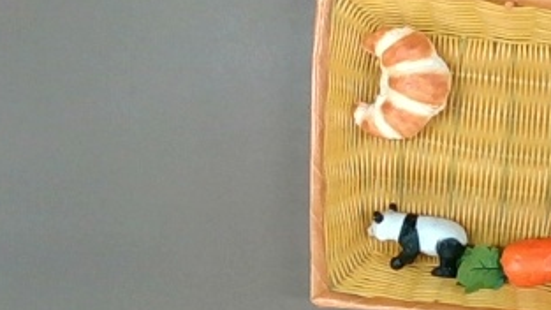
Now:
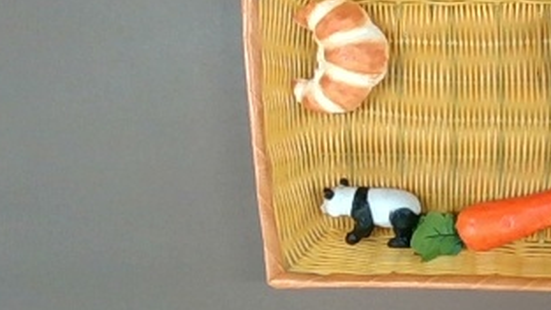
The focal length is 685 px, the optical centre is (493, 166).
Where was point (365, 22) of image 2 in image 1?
[431, 53]
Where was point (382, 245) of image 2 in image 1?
[425, 273]
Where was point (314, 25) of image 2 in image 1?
[381, 52]
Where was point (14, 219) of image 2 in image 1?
[67, 213]
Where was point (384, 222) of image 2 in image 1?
[430, 250]
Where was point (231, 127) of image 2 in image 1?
[287, 143]
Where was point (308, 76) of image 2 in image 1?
[369, 101]
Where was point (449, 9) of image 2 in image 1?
[512, 48]
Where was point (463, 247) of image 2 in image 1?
[506, 282]
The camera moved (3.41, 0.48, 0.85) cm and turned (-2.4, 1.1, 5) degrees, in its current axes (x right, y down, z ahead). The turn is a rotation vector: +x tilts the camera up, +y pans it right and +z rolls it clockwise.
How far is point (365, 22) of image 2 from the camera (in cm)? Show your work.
Match in image 1: (431, 53)
Lens distortion: small
Without the rotation = (431, 53) rotated by (2.4, -1.1, -5) degrees = (406, 30)
Disparity in x = 406 - 365 = 41 px
Pixels from centre = 406 - 493 = -87 px
Depth = (focal length * move right - pixels from centre * move ahead) / disparity = (685 * 3.41 - (-87) * 0.85) / 41 = (2335.85 - (-73.95)) / 41 = 2409.8 / 41 = 58.8 cm
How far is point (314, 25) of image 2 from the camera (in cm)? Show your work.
Match in image 1: (381, 52)
Lens distortion: small
Without the rotation = (381, 52) rotated by (2.4, -1.1, -5) degrees = (356, 33)
Disparity in x = 356 - 314 = 42 px
Pixels from centre = 356 - 493 = -137 px
Depth = (focal length * move right - pixels from centre * move ahead) / disparity = (685 * 3.41 - (-137) * 0.85) / 42 = (2335.85 - (-116.45)) / 42 = 2452.3 / 42 = 58.4 cm
